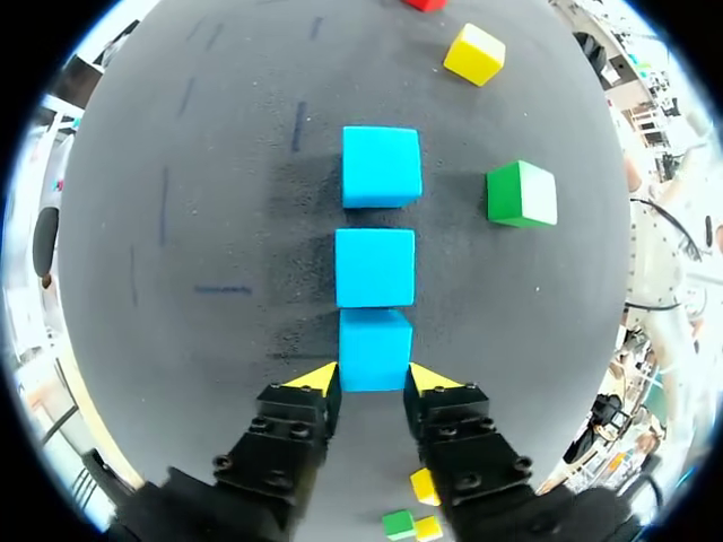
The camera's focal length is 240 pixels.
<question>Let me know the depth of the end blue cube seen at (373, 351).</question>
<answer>About 0.094 metres from the camera.</answer>
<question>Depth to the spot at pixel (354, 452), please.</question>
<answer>Around 0.135 metres.</answer>
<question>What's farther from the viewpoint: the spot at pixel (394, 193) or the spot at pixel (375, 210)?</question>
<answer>That would be the spot at pixel (375, 210).</answer>
